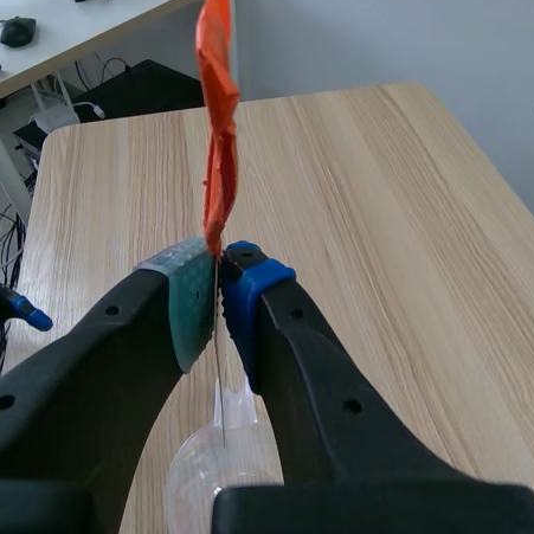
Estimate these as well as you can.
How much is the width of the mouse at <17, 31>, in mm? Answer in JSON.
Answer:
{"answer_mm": 62}
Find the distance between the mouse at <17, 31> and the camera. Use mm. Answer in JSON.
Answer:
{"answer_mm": 892}
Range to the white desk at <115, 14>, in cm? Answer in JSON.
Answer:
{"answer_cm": 99.3}
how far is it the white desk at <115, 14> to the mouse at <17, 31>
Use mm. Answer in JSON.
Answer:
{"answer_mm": 206}
